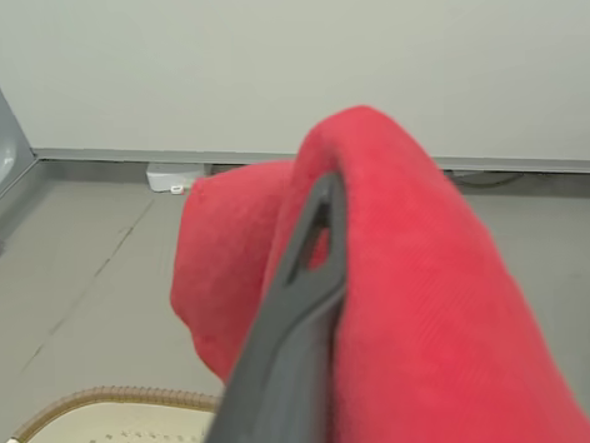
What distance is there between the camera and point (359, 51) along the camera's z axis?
72.2cm

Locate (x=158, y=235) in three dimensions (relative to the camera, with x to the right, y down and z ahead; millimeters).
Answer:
(-194, 18, 902)

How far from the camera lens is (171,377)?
2.355 feet

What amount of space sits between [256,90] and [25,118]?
1.259 ft

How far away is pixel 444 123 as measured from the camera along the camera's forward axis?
763mm

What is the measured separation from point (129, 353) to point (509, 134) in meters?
0.533

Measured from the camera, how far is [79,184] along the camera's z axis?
1.030 meters

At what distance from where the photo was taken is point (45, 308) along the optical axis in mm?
836

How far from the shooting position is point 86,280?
86.1 cm

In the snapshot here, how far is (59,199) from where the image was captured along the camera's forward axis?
1.008 meters

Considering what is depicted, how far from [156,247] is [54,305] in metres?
0.147

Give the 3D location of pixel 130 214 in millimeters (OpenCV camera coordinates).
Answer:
(-245, -13, 947)

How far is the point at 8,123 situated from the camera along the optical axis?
3.130 ft

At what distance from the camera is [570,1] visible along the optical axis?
61.4 cm

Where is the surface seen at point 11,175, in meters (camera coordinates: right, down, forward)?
(-0.424, -0.071, 0.958)
